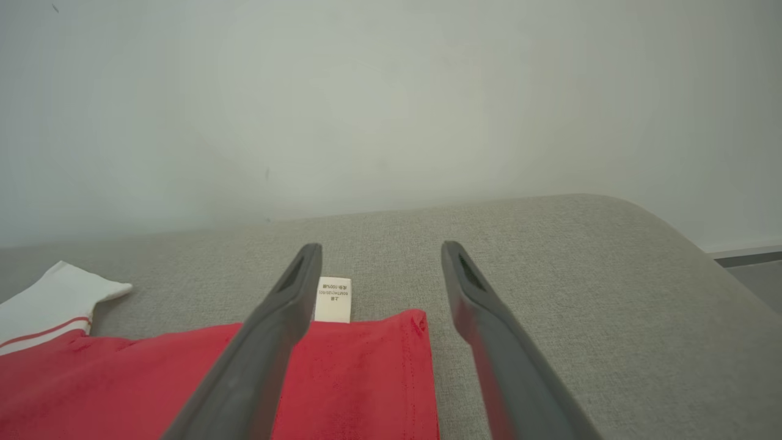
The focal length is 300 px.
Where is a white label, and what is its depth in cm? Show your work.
Pixel: (332, 303)
Endpoints: (331, 321), (335, 277)
Size in the image = √((335 − 331)² + (321 − 277)²) = 44 px
Real size ≈ 3.2 cm
Depth = focal length × real size / size in the image = 300 × 3.2 / 44 = 21.8 cm
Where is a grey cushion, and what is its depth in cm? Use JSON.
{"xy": [658, 338], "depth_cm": 20.1}
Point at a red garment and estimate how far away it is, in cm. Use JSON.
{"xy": [101, 388], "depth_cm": 18.5}
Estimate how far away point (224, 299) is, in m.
0.250
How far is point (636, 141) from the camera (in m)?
0.442
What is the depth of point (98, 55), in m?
0.352
